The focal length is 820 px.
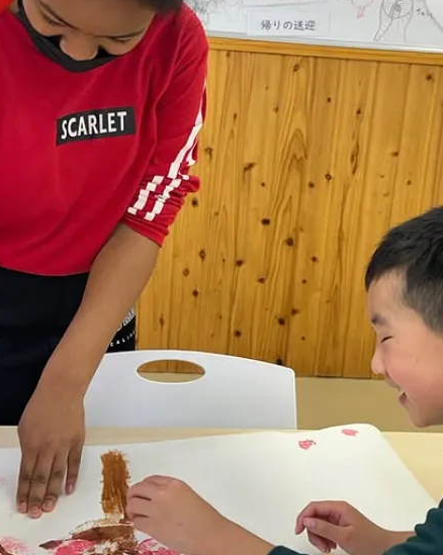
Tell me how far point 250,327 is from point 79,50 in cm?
179

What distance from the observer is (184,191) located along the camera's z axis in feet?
3.51

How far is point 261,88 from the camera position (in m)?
2.29

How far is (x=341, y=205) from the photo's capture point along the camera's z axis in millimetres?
2412

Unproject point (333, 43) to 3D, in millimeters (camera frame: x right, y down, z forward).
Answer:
(309, -647, 2261)

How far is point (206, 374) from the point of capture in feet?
3.80

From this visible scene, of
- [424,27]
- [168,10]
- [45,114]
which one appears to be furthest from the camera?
[424,27]

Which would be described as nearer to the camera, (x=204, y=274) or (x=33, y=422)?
(x=33, y=422)

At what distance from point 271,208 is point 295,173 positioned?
4.9 inches

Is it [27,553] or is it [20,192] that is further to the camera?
[20,192]

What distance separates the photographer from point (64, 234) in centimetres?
100

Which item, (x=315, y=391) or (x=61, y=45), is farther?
(x=315, y=391)

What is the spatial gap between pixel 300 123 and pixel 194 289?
0.58 metres

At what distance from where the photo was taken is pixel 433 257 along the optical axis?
30.7 inches

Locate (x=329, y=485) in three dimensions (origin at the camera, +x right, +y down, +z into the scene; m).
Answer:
(0.12, 0.23, 0.89)

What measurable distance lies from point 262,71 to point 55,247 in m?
1.42

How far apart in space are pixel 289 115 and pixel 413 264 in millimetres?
1596

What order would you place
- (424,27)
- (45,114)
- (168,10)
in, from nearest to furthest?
(168,10) < (45,114) < (424,27)

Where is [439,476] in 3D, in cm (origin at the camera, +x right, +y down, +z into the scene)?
(25, 23, 94)

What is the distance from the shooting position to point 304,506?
0.85m

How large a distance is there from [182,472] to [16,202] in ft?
1.15

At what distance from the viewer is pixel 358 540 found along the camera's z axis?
30.0 inches

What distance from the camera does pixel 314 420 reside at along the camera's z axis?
2.25 m
